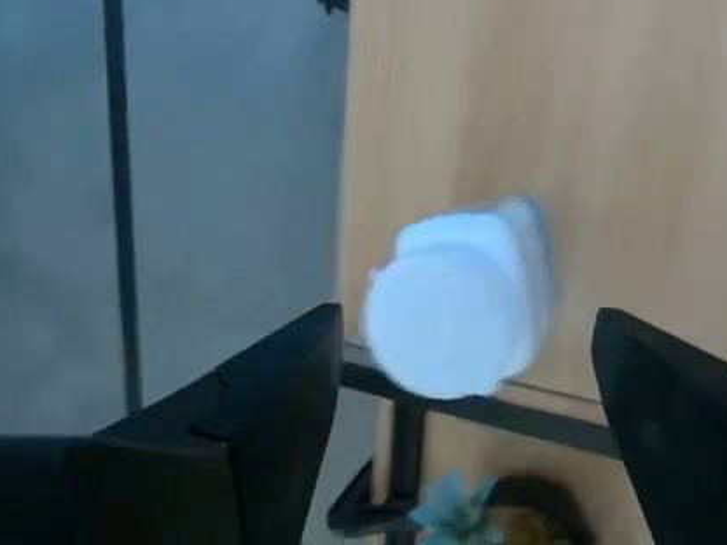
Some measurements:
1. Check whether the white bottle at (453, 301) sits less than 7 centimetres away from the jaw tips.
yes
